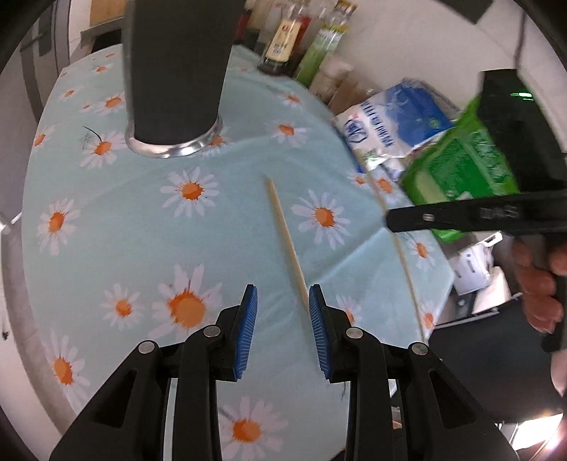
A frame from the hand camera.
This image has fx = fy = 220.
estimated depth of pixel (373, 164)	28 cm.
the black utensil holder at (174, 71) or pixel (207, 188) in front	The black utensil holder at (174, 71).
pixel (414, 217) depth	14 cm.
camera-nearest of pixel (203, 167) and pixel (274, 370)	Pixel (274, 370).
